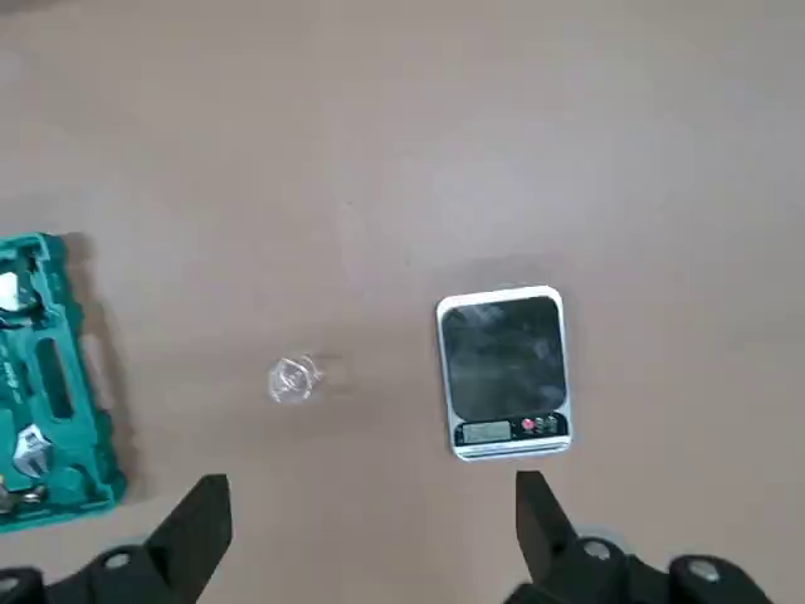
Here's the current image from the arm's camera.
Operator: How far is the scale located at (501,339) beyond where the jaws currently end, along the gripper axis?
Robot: 42.0 cm more.
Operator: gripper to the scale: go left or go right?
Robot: For the scale, it's right.
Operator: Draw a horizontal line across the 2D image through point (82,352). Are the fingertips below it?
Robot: Yes.
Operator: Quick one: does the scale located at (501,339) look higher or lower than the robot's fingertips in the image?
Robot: The scale located at (501,339) is higher in the image.
